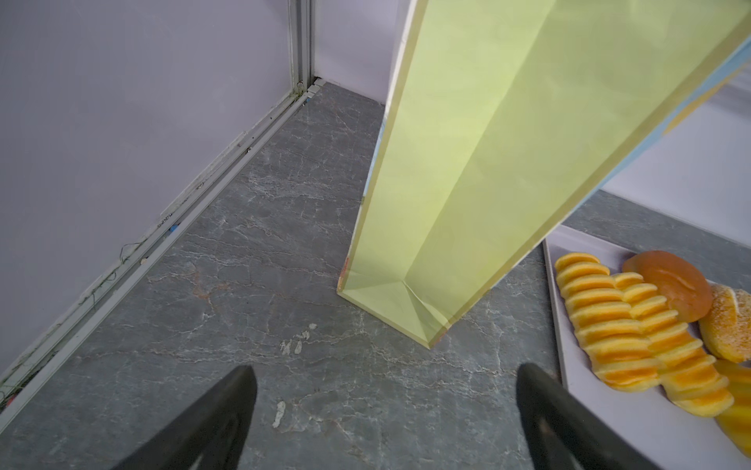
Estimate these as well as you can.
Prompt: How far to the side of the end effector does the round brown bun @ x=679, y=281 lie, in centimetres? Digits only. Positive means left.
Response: -38

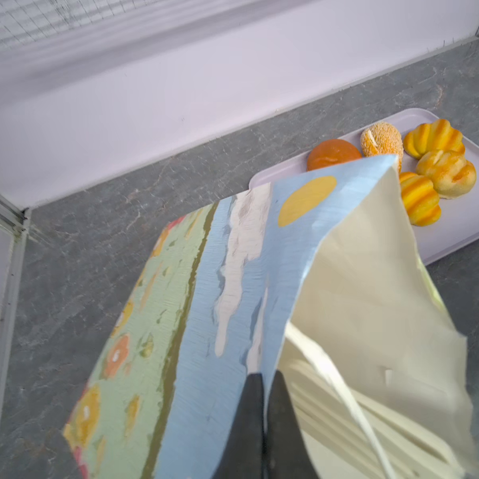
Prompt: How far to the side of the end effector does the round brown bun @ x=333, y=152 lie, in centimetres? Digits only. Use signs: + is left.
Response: -13

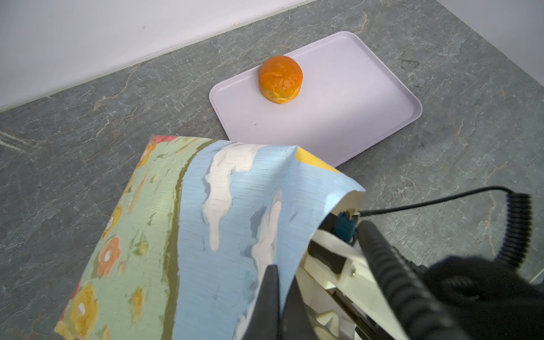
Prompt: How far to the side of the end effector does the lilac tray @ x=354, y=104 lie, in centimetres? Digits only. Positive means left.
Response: -17

